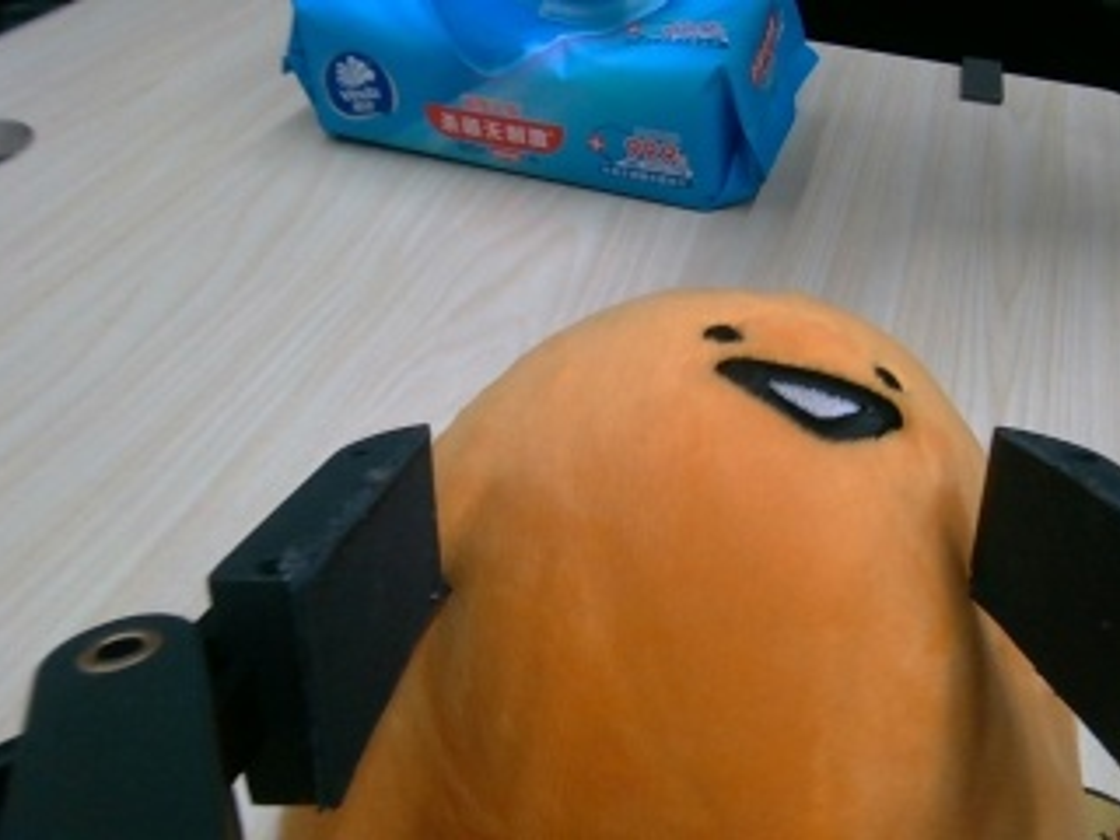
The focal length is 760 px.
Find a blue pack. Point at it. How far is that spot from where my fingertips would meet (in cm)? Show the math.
Where the fingertips would meet: pixel (705, 470), depth: about 11.4 cm
Blue pack: pixel (565, 82), depth: about 28.9 cm
Forward = object depth - fingertip depth = 28.9 - 11.4 = 17.5 cm
Right of the fingertips: about -3.8 cm
Down from the fingertips: about -13.7 cm
Total distance = sqrt(forward^2 + right^2 + down^2) = sqrt(17.5^2 + (-3.8)^2 + (-13.7)^2) = 22.5 cm
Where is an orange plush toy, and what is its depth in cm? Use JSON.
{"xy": [722, 579], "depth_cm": 8.2}
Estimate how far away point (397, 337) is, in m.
0.267
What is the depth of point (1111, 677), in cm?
7.4
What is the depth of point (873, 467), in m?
0.090
